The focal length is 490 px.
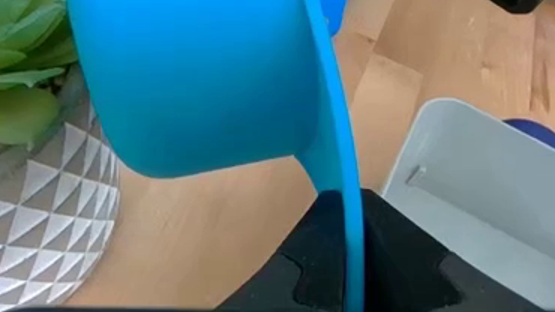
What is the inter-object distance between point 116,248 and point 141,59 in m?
0.20

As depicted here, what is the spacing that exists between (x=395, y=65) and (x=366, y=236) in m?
0.34

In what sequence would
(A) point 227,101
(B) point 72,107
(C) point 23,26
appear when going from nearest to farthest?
(A) point 227,101, (C) point 23,26, (B) point 72,107

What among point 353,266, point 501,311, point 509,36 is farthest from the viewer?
point 509,36

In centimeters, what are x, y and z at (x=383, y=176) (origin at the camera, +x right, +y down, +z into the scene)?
(7.3, 1.4, 33.5)

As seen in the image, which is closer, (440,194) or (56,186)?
(56,186)

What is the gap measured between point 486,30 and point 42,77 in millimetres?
421

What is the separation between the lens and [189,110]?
0.11 metres

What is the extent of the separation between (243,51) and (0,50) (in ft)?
0.27

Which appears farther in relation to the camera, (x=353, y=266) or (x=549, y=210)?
(x=549, y=210)

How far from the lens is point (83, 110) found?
175mm

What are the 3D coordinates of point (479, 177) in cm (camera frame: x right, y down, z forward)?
(12.5, 1.3, 29.6)

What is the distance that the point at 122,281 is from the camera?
0.873 ft

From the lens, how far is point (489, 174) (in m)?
0.29

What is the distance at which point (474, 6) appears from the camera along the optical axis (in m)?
0.47

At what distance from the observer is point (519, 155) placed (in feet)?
0.89

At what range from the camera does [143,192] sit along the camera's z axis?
11.61 inches

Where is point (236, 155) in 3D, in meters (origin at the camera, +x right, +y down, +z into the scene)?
(-0.010, 0.000, 0.121)

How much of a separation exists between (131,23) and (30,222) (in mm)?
109

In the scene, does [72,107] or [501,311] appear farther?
[72,107]

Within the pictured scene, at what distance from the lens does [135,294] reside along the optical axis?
0.866 ft

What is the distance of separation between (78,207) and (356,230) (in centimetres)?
15.2

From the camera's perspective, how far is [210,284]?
275 millimetres
